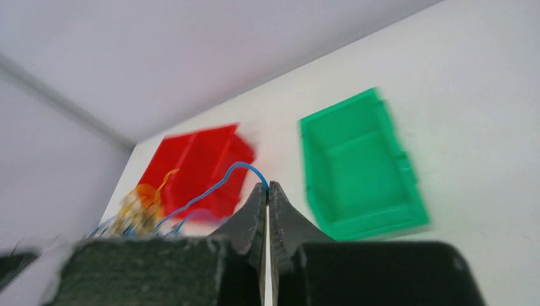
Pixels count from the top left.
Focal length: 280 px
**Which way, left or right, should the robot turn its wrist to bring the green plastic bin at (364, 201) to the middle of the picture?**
Right.

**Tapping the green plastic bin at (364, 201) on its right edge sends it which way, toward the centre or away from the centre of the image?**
Toward the centre.

